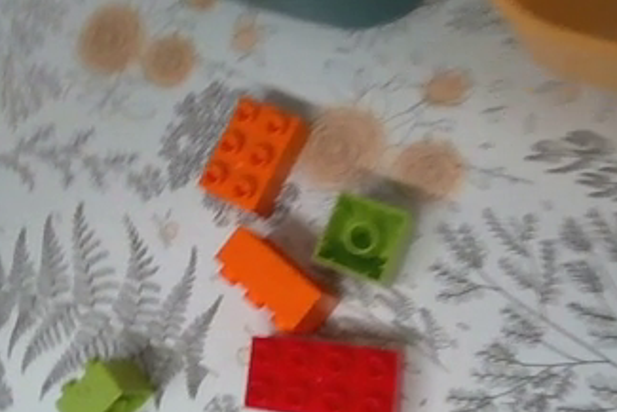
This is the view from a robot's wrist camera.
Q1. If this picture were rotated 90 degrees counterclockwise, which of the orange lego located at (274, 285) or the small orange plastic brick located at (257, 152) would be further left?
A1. the small orange plastic brick

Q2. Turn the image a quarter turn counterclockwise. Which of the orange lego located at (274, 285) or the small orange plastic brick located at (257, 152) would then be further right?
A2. the orange lego

